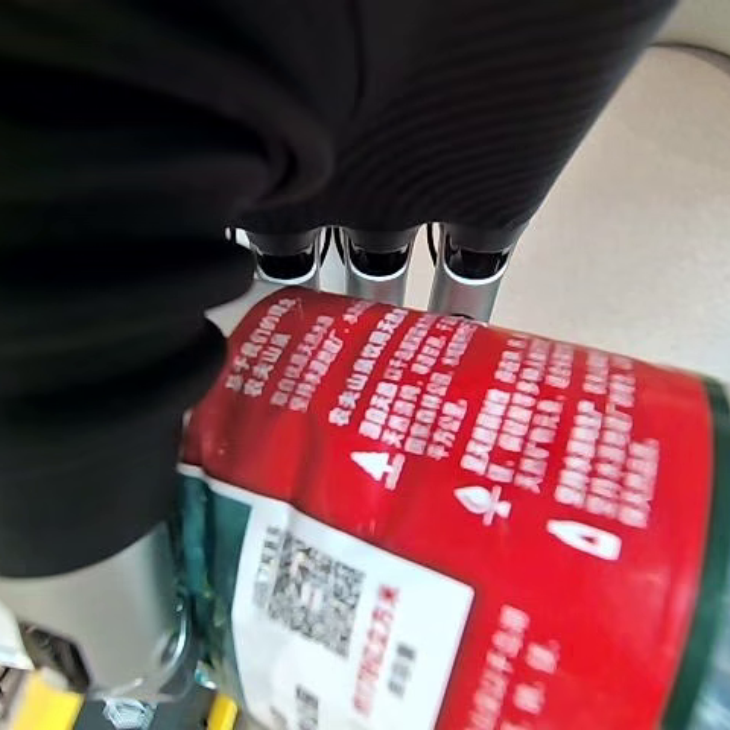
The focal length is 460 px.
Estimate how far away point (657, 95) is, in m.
0.394
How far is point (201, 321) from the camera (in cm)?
6.1
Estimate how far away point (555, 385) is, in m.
0.075
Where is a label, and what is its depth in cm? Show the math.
Location: (522, 478)
Edge pixels: (248, 503), (702, 563)
Span in the image = √((702 − 248)² + (563 − 503)²) = 458 px
True span ≈ 6.3 cm
Distance from the camera = focal length × true span / span in the image = 460 × 6.3 / 458 = 6.3 cm
